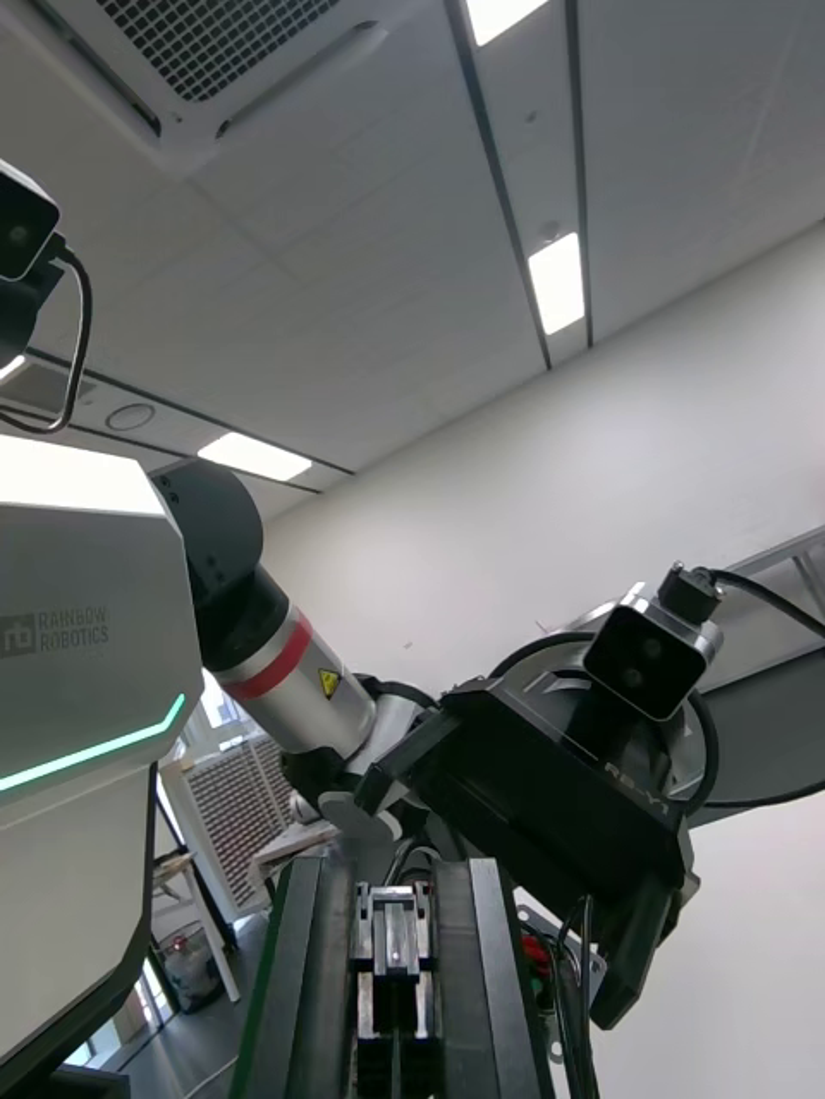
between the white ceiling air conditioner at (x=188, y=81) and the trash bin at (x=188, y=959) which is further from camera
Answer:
trash bin
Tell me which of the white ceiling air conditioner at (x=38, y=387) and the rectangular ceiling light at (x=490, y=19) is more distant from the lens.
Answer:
white ceiling air conditioner
